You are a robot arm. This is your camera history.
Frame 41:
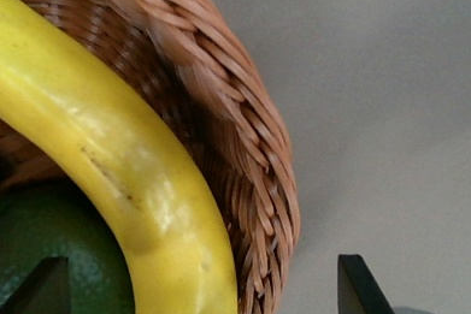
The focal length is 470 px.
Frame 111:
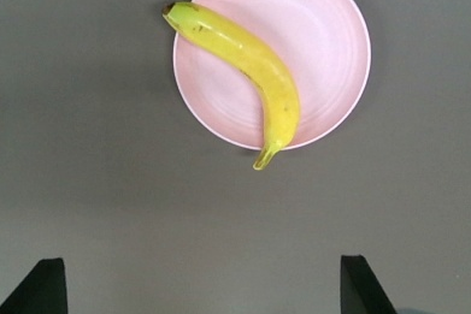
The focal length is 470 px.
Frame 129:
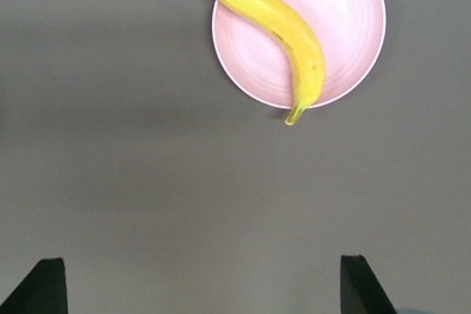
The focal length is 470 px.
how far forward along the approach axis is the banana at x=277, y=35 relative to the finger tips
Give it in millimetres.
Approximately 365 mm.
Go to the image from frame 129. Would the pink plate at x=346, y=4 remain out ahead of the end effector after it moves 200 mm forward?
Yes.
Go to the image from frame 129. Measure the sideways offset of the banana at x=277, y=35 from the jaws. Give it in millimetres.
62 mm to the right.
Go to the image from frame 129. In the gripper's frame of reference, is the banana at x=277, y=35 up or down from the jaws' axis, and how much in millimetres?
85 mm up.
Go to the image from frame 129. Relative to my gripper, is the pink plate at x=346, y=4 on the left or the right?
Right.
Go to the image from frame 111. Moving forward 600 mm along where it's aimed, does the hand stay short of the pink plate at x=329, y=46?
No.
